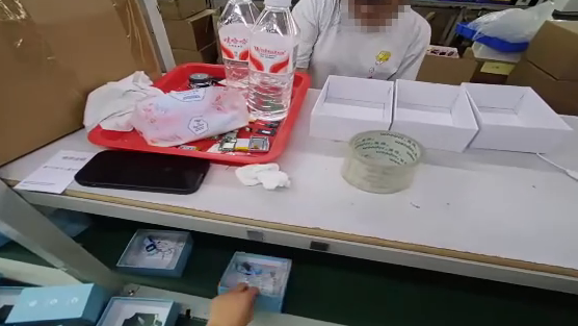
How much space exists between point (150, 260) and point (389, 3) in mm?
997

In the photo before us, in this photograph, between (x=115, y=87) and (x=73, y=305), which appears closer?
(x=115, y=87)

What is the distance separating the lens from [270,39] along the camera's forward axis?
406 millimetres

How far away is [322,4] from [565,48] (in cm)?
178.7

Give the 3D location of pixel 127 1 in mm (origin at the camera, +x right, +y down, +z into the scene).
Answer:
(-233, -305, 461)

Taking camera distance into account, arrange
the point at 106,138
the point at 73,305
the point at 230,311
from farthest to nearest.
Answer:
the point at 73,305 > the point at 230,311 > the point at 106,138

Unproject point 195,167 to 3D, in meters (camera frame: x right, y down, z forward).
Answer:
(-0.125, 0.008, 0.430)

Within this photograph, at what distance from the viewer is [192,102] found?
43.4 centimetres

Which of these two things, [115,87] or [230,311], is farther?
[230,311]

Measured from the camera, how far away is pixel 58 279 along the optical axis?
80.3 centimetres

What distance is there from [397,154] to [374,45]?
681 millimetres

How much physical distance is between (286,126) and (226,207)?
0.188 meters

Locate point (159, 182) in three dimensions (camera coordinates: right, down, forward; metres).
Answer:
(-0.172, 0.033, 0.430)

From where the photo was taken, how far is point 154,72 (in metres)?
0.563

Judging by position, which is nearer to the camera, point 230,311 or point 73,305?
point 230,311

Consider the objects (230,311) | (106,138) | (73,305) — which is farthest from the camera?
(73,305)

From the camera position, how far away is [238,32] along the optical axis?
44.6cm

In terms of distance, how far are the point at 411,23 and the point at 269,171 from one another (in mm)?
847

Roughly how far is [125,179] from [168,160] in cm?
6.6

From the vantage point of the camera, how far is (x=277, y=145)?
44.1cm

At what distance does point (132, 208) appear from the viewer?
1.261 feet

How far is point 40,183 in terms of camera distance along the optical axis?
1.303ft

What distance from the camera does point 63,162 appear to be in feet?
1.405
